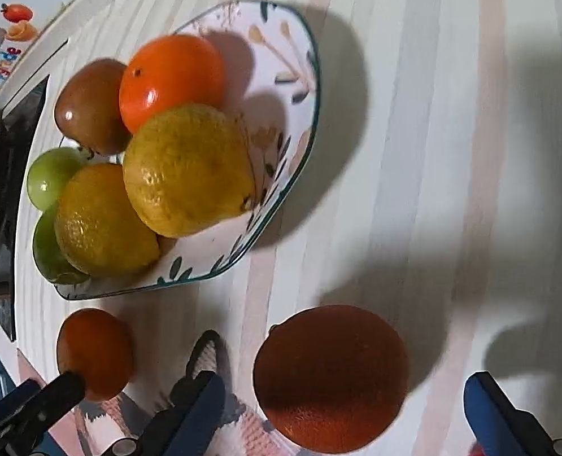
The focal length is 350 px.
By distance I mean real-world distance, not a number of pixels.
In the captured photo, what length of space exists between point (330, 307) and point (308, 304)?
3.9cm

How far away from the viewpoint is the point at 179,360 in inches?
7.67

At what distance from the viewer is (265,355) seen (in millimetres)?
109

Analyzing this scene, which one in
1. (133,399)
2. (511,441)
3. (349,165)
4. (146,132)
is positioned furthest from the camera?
(133,399)

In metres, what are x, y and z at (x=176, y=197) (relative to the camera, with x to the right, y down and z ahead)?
(-0.040, -0.012, 0.129)

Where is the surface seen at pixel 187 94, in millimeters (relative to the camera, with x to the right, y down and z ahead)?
(-46, -64, 155)

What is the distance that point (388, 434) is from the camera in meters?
0.127

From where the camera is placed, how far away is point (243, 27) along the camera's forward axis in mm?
173

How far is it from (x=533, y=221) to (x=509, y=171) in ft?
0.073

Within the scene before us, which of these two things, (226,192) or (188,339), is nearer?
(226,192)

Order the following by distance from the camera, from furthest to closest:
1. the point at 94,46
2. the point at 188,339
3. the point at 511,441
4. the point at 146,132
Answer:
1. the point at 94,46
2. the point at 188,339
3. the point at 146,132
4. the point at 511,441

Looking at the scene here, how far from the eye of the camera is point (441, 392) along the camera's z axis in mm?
118

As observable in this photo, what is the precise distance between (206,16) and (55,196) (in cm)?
16.2

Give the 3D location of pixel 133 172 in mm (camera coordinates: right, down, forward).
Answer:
(-60, -24, 131)

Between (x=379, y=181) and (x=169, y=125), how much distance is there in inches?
3.50

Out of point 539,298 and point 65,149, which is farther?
point 65,149

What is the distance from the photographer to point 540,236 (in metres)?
0.107

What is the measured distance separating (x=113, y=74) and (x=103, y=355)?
0.169 meters

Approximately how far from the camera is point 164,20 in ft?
0.840

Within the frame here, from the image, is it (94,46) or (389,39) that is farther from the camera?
(94,46)

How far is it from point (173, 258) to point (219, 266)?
0.045 metres

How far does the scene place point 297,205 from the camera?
16.3cm

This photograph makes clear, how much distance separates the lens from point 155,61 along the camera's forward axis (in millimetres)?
152
